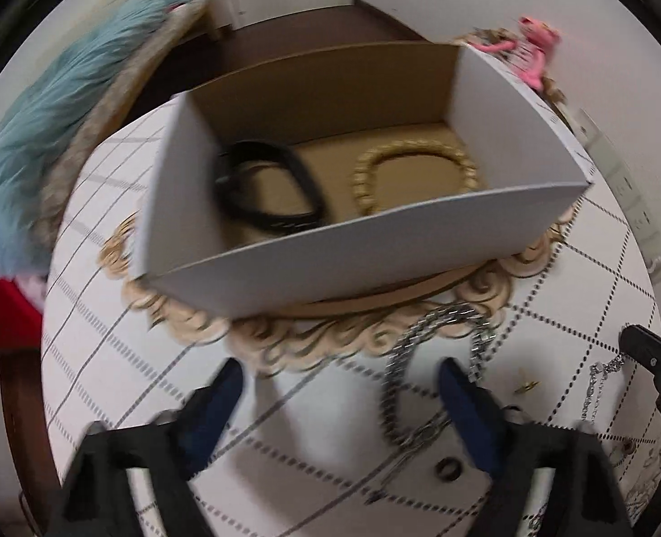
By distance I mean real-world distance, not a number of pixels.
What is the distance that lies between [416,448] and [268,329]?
0.094 m

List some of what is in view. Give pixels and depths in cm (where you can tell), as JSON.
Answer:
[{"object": "white box", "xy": [360, 253], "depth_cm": 9.2}, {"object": "gold bracelet", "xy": [417, 176]}, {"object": "heavy silver chain", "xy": [428, 370]}, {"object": "table", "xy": [564, 293], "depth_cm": 12.2}]

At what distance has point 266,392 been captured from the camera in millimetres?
124

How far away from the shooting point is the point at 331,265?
0.096 meters

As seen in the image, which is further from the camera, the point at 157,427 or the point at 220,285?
the point at 220,285

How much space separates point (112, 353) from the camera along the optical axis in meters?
0.140

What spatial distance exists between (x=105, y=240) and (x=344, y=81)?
8.66 inches

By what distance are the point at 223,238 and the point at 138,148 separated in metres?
0.194

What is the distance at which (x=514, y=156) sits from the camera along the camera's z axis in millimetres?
115

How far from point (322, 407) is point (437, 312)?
0.072 m

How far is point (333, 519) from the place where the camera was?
9.5 cm

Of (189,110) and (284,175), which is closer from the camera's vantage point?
(189,110)

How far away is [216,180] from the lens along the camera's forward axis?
137 millimetres

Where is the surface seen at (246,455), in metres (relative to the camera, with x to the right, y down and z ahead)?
(-0.044, 0.093, 0.112)

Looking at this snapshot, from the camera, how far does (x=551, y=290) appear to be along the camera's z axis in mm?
124

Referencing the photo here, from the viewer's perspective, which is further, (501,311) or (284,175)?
(284,175)

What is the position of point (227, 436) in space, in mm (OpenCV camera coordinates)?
(-54, 85, 117)

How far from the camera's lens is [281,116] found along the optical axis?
155mm
